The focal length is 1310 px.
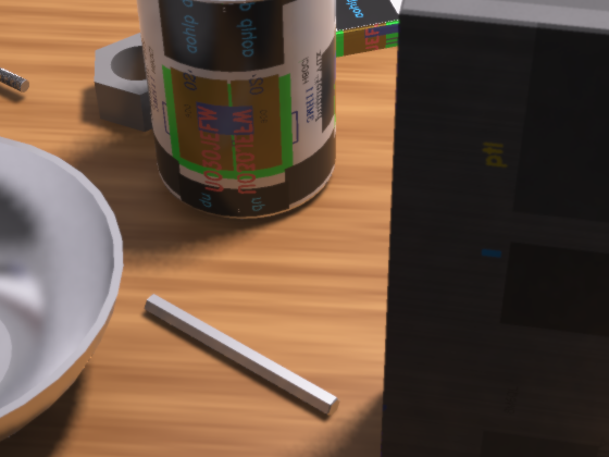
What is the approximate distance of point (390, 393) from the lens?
0.407 m

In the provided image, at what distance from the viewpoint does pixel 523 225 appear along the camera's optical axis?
348 mm

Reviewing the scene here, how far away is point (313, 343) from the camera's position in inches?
18.75

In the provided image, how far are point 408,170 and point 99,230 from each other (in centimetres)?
15.8

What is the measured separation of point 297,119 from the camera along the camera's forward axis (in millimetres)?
493

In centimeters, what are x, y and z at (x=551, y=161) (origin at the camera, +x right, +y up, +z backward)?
(6.3, 1.7, -33.1)

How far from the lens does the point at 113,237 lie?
44.9cm

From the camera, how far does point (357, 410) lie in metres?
0.453

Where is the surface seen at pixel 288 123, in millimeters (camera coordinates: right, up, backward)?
(-6, 39, -491)

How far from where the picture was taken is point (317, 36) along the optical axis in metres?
0.476

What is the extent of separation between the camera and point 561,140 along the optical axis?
1.069 ft

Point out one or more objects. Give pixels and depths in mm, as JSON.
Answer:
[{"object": "can", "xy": [239, 68], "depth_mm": 467}]
